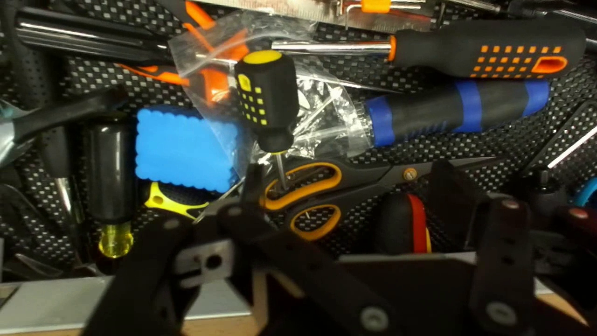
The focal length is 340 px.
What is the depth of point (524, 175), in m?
0.262
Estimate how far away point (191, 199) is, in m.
0.234
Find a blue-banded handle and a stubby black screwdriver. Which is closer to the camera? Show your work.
Blue-banded handle: at (448, 112), depth ≈ 20.5 cm
Stubby black screwdriver: at (269, 98), depth ≈ 16.9 cm
Comparison: 16.9 < 20.5
Answer: stubby black screwdriver
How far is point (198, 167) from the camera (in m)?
0.211
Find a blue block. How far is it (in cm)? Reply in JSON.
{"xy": [184, 149], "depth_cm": 20.8}
